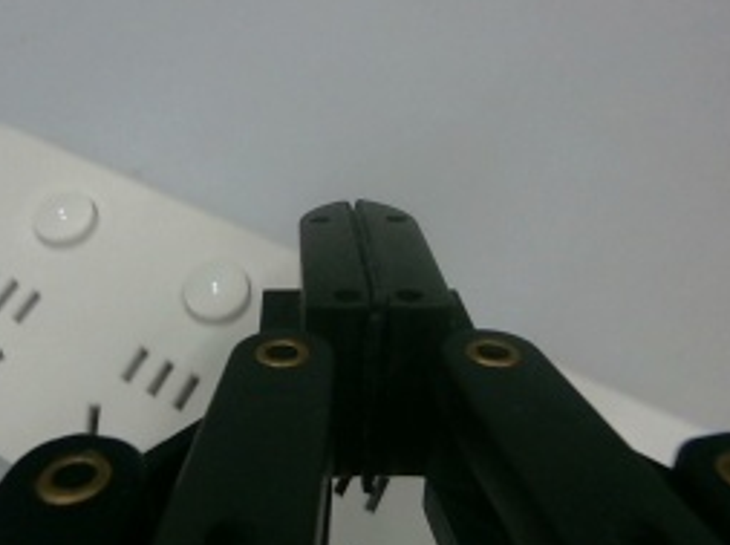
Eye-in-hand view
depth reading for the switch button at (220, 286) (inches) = 5
